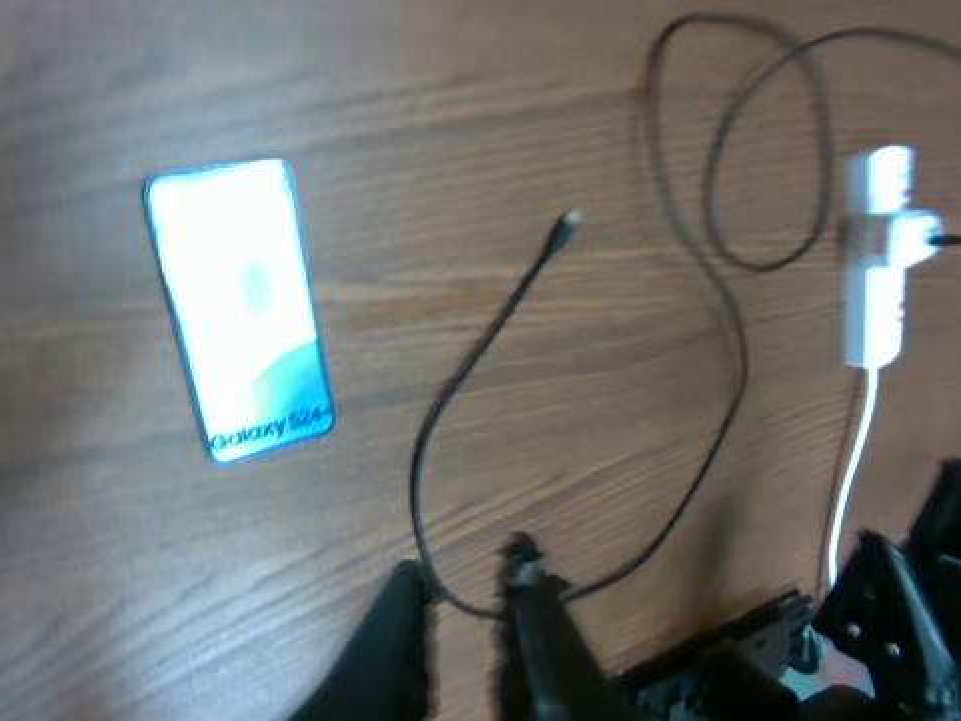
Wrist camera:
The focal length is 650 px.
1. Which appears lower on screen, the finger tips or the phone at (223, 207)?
the finger tips
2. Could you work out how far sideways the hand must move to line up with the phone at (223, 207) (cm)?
11.8 centimetres to the left
